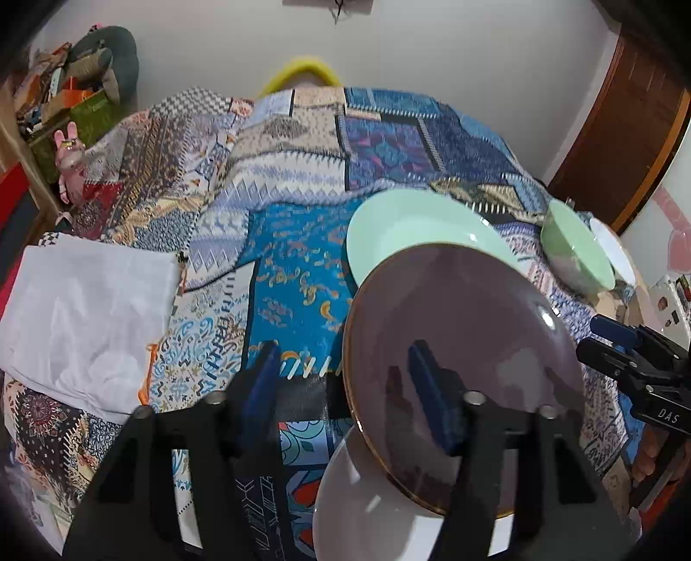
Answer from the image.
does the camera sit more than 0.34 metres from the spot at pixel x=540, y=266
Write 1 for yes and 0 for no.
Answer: 0
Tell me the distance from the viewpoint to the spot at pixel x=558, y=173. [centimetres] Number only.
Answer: 165.4
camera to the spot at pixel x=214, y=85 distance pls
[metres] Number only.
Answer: 0.952
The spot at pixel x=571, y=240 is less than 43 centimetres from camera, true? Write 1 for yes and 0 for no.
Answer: 1
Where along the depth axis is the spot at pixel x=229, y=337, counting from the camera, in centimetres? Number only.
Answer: 21.1
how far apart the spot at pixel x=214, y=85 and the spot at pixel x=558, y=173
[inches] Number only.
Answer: 103.9
